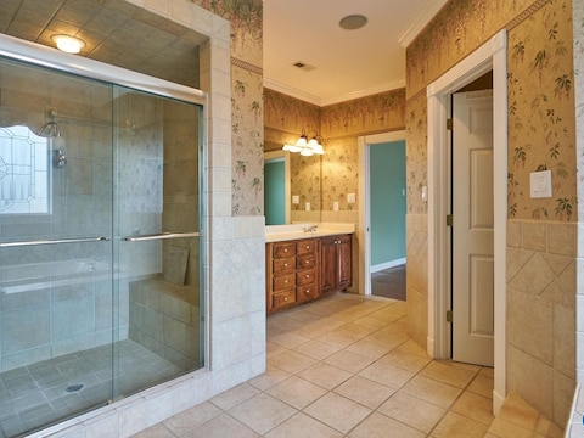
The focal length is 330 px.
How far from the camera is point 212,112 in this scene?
6.87 feet

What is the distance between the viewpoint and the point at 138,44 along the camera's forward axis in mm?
2208

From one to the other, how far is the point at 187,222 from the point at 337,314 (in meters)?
2.25

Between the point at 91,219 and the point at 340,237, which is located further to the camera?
the point at 340,237

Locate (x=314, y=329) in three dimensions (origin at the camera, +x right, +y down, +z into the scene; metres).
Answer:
(0.22, 1.12, 3.37)

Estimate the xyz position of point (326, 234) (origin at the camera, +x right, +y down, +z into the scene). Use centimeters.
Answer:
(44, 20, 435)

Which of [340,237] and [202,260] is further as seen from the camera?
[340,237]

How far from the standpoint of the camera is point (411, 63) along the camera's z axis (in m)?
3.04

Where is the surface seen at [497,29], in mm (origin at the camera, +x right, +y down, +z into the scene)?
(1143, -1063, 1934)

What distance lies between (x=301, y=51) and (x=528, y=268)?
2.70 metres

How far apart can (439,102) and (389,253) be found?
4516mm

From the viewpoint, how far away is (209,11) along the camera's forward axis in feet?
6.76

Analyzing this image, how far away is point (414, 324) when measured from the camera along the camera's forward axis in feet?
10.0

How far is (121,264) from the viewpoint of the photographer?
2506 millimetres

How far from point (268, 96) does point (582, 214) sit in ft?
11.5

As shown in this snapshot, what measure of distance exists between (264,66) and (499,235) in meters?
2.87

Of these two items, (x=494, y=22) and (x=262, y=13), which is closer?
(x=494, y=22)

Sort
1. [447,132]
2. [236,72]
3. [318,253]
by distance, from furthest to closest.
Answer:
[318,253] → [447,132] → [236,72]

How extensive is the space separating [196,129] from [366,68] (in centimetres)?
243

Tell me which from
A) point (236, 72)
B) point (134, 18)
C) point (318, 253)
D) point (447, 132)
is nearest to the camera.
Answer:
point (134, 18)

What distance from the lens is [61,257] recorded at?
2.49 meters

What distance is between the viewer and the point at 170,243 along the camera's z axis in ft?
8.04

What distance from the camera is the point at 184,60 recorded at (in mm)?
2393
